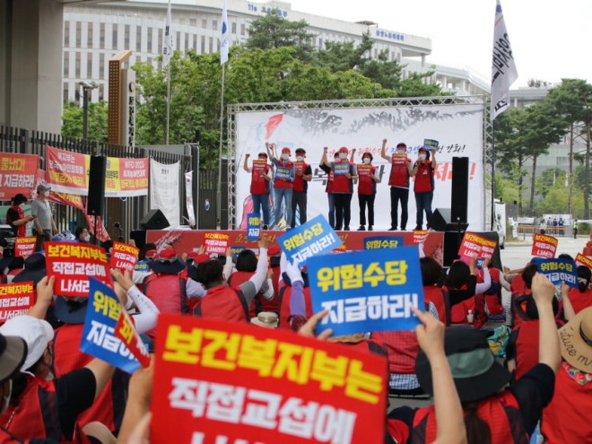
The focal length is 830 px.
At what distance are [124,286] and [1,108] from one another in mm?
22189

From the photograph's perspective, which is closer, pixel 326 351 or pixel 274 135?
pixel 326 351

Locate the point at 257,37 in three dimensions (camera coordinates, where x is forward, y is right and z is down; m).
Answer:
(64.40, -2.98, -14.43)

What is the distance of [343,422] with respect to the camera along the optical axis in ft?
6.35

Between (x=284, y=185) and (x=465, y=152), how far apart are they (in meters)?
5.25

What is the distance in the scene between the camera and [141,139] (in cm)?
4899

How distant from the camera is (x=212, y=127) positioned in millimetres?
44906

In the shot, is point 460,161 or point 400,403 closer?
point 400,403

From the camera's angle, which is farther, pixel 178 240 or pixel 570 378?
pixel 178 240

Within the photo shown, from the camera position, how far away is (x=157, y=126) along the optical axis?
46577 mm

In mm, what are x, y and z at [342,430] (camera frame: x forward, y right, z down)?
(1934, 108, 487)

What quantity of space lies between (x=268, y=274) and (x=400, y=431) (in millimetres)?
5056

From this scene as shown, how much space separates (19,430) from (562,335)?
104 inches

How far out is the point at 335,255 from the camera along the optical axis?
3.19 meters

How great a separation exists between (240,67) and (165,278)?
36623 millimetres

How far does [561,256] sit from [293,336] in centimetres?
636

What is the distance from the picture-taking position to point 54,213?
17.4 meters

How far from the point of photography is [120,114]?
25875 mm

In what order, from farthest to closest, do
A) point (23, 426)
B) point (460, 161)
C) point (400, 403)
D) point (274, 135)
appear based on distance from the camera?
point (274, 135) → point (460, 161) → point (400, 403) → point (23, 426)

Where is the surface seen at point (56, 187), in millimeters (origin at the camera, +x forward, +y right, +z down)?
(15575, -4548, -646)

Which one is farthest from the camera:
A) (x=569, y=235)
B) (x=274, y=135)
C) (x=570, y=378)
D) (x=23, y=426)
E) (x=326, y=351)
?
(x=569, y=235)

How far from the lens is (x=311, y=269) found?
3.20 metres

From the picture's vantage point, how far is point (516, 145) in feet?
246
